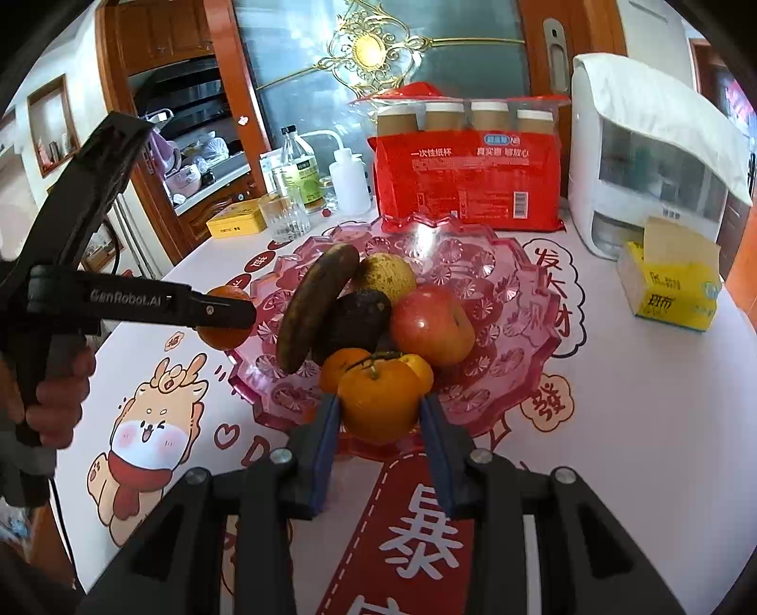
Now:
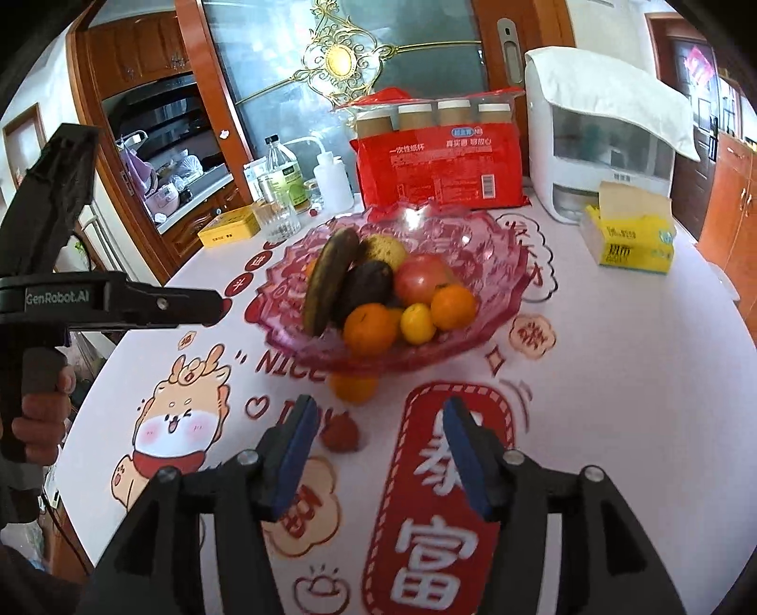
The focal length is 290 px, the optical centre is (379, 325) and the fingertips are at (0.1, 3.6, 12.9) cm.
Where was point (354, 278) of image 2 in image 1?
[343, 310]
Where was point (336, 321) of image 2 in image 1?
[316, 359]
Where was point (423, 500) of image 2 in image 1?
[382, 579]
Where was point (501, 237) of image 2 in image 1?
[530, 276]
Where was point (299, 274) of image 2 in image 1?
[288, 291]
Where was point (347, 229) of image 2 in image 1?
[344, 245]
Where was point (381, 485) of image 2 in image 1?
[340, 552]
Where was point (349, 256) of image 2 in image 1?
[340, 281]
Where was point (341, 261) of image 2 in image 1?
[327, 289]
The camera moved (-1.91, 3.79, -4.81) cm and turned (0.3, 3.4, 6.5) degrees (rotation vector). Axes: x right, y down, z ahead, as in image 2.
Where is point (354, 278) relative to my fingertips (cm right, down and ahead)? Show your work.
In image 1: (343, 310)
Lens distortion: small
Without the rotation = (343, 310) rotated by (-0.3, -3.4, -6.5) degrees = (324, 317)
Parallax in y = 317 - 278 = 39 px
Pixels from centre = 317 - 325 = -8 px
Depth = (focal length * move down - pixels from centre * move ahead) / parallax = (290 * 3.79 - (-8) * (-4.81)) / 39 = (1099.1 - 38.48) / 39 = 1060.62 / 39 = 27.2 cm
Right of the camera = (x - centre x) * depth / focal length = (354 - 379) * 27.2 / 290 = -2.3 cm
Down from the camera = (y - centre y) * depth / focal length = (278 - 325) * 27.2 / 290 = -4.4 cm
Offset = (right, down, depth) - fingertips = (-2.3, -4.4, 27.2) - (0.1, 3.6, 12.9) = (-2.4, -8.0, 14.3) cm
If I closed now, would that point be between the fingertips? no
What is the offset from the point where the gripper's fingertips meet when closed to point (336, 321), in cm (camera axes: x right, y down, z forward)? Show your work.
In image 1: (316, 359)
Lens distortion: small
Without the rotation = (316, 359) rotated by (-0.3, -3.4, -6.5) degrees = (302, 369)
Parallax in y = 369 - 321 = 48 px
Pixels from centre = 369 - 325 = 44 px
Depth = (focal length * move down - pixels from centre * move ahead) / parallax = (290 * 3.79 - 44 * (-4.81)) / 48 = (1099.1 - (-211.64)) / 48 = 1310.74 / 48 = 27.3 cm
Right of the camera = (x - centre x) * depth / focal length = (336 - 379) * 27.3 / 290 = -4.0 cm
Down from the camera = (y - centre y) * depth / focal length = (321 - 325) * 27.3 / 290 = -0.4 cm
Offset = (right, down, depth) - fingertips = (-4.0, -0.4, 27.3) - (0.1, 3.6, 12.9) = (-4.1, -4.0, 14.4) cm
If I closed now, would that point be between the fingertips? no
